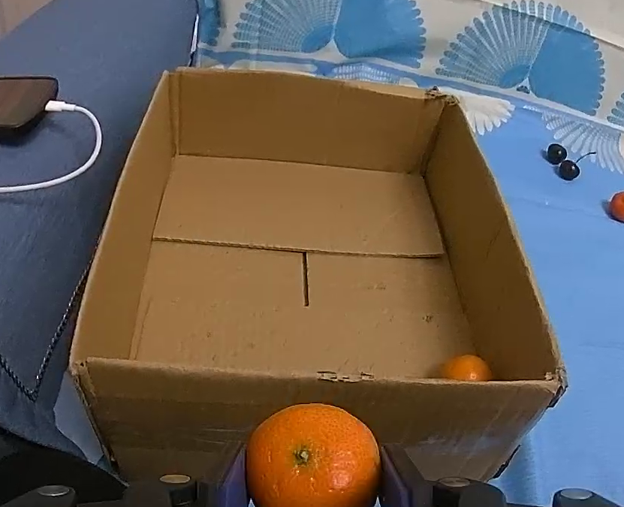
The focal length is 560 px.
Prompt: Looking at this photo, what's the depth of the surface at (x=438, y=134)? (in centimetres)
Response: The estimated depth of the surface at (x=438, y=134) from the camera is 55.9 cm.

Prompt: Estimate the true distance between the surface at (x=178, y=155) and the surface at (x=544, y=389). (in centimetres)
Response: From the surface at (x=178, y=155) to the surface at (x=544, y=389) it is 42.9 cm.

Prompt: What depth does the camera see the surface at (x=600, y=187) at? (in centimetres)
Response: By my estimate, the surface at (x=600, y=187) is 68.2 cm from the camera.

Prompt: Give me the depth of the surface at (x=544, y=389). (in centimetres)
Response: The range from the camera to the surface at (x=544, y=389) is 29.5 cm.

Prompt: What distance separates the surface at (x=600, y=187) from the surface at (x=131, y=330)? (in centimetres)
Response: The distance of the surface at (x=600, y=187) from the surface at (x=131, y=330) is about 61.3 cm.

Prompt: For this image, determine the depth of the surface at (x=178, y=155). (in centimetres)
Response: From the lens, the surface at (x=178, y=155) is about 57.1 cm away.

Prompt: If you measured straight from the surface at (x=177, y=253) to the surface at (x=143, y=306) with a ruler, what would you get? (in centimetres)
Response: The actual distance between the surface at (x=177, y=253) and the surface at (x=143, y=306) is close to 6.5 cm.

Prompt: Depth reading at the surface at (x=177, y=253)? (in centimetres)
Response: The depth of the surface at (x=177, y=253) is 47.6 cm.

